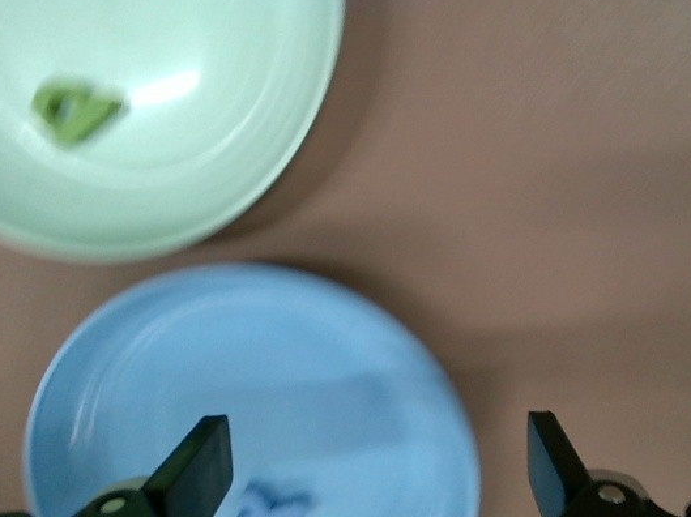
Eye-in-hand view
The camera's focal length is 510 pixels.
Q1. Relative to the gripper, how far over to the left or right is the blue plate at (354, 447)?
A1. Left by 0.016 meters.

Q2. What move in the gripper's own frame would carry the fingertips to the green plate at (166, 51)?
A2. Left by 0.093 meters, up by 0.131 meters and forward by 0.063 meters.

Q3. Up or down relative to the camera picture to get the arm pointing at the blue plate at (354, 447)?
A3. Down.

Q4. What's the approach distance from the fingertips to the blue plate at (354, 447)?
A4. ~0.065 meters.

